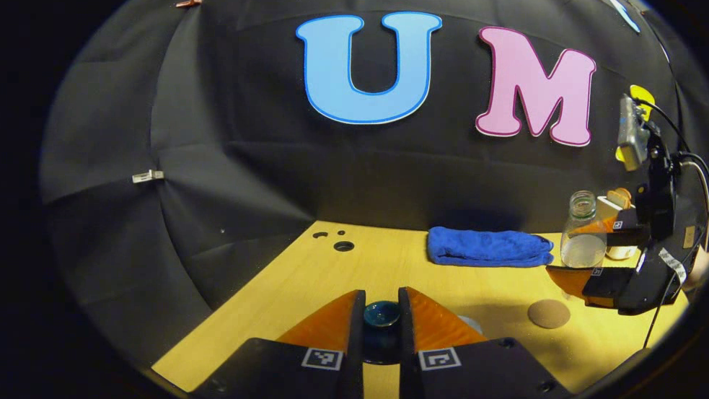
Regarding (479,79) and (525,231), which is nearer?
(479,79)

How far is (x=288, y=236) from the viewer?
2.563ft

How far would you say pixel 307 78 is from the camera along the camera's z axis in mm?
479

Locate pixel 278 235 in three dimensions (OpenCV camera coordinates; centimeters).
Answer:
(-26.7, 14.3, 77.4)

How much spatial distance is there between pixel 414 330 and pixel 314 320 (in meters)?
0.05

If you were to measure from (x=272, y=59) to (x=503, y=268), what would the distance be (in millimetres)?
839

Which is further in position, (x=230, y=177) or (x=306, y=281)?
(x=230, y=177)

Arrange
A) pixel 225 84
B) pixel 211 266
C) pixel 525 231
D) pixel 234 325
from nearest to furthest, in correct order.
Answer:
pixel 234 325 < pixel 225 84 < pixel 525 231 < pixel 211 266

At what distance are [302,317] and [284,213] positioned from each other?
45.1 centimetres

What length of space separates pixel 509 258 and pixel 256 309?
1.953ft

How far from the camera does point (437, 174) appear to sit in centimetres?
56.4

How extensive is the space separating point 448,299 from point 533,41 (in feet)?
2.29

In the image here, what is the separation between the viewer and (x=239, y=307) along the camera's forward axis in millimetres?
366

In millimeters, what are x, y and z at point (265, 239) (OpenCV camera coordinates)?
(-312, 160, 759)

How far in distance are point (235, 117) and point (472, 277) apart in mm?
786

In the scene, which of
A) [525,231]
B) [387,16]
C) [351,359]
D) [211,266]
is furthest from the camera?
[211,266]

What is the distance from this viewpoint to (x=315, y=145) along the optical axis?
23.31 inches

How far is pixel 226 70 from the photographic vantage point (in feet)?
1.66

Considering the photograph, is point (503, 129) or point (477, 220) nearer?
point (503, 129)

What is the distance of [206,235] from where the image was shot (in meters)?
0.65

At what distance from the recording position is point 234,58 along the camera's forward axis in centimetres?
48.5

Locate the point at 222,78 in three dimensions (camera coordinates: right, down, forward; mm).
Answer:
(-408, -391, 520)

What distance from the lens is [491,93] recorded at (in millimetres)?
408
